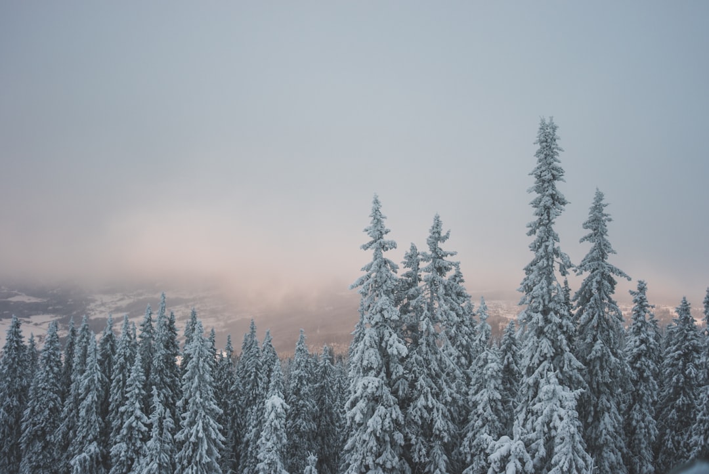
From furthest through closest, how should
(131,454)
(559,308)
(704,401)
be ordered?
1. (131,454)
2. (704,401)
3. (559,308)

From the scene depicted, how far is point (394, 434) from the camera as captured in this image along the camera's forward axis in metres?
22.2

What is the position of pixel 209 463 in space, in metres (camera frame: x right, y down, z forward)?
(-12.08, 18.79, 33.38)

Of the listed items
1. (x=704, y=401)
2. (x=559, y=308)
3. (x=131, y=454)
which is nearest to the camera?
(x=559, y=308)

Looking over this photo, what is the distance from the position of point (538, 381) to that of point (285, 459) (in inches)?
1131

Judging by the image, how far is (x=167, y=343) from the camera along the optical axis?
41.2m

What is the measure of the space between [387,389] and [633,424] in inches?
753

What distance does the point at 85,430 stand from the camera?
37656 millimetres

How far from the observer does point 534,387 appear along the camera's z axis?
21.7 meters

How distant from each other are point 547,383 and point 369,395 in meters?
9.42

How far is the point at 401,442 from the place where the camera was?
72.5 ft

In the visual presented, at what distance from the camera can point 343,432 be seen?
44094 mm

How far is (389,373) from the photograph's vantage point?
79.8 feet

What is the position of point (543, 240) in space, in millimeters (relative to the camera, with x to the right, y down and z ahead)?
(10515, 200, 22297)

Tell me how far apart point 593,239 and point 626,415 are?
48.6ft

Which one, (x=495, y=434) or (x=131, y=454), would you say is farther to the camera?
(x=131, y=454)

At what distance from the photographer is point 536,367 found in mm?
22250

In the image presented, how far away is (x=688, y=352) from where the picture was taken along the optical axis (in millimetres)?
32875

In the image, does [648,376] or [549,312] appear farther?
[648,376]

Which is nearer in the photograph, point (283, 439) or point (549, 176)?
point (549, 176)

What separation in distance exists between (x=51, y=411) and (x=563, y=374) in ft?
163

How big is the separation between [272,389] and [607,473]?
81.7 feet

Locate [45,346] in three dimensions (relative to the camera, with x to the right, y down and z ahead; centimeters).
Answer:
(-3305, 1176, 4297)
